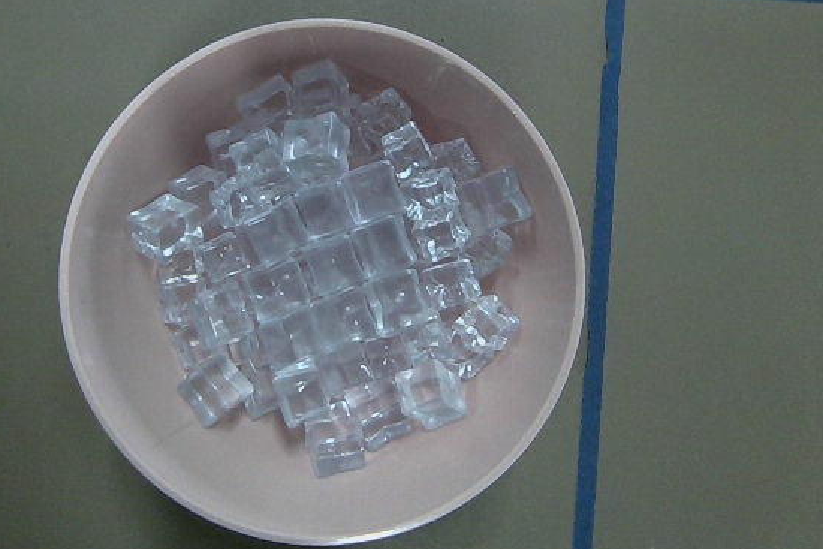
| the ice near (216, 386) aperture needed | 2.6 centimeters. |
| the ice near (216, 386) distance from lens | 31.6 centimeters. |
